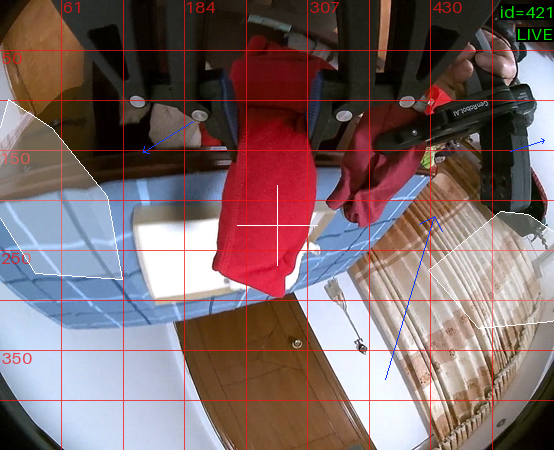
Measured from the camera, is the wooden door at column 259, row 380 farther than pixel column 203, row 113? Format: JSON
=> {"answer": true}
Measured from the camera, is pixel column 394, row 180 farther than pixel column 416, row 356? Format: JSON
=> {"answer": false}
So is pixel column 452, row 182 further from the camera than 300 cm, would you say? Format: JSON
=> {"answer": false}
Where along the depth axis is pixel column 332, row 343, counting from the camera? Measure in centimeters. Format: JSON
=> {"answer_cm": 119}
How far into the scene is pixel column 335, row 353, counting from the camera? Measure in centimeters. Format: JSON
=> {"answer_cm": 114}
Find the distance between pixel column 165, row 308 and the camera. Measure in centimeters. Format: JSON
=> {"answer_cm": 46}
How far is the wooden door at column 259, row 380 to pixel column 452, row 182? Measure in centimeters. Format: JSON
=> {"answer_cm": 268}
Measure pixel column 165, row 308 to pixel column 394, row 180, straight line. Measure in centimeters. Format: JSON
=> {"answer_cm": 56}
